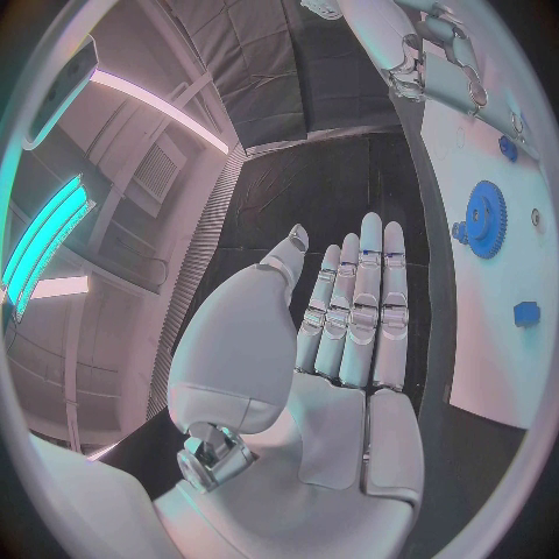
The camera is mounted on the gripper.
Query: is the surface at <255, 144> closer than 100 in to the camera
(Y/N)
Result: Y
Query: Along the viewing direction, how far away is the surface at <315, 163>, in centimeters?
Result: 94.2 cm
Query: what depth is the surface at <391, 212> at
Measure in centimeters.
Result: 62.5 cm
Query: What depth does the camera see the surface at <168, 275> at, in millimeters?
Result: 1358 mm
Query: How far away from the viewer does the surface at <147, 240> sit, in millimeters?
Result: 1350 mm
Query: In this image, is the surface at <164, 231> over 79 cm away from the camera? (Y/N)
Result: Y
